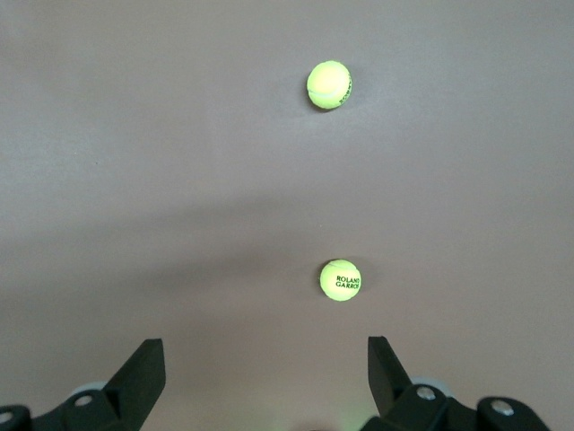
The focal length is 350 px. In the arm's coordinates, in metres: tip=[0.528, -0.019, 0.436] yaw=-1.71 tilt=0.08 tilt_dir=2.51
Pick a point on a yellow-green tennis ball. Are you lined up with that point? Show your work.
Yellow-green tennis ball: pixel (329, 83)
Where the gripper would land: (289, 204)
Error right in the image: about 0.061 m
Error up in the image: about 0.186 m
Image right, in the arm's axes = (cos(yaw), sin(yaw)) = (cos(-1.71), sin(-1.71)) = (-0.139, -0.990)
Image up, in the arm's axes = (-sin(yaw), cos(yaw)) = (0.990, -0.139)
Move = error right * image right + error up * image up = 0.061 * (-0.139, -0.990) + 0.186 * (0.990, -0.139) = (0.176, -0.086) m
Goal = tip + move = (0.528, -0.019) + (0.176, -0.086) = (0.704, -0.105) m
Distance to move = sqrt(0.176^2 + (-0.086)^2) = 0.196 m
Lined up (within 0.02 m)? 0.196 >= 0.02, so no
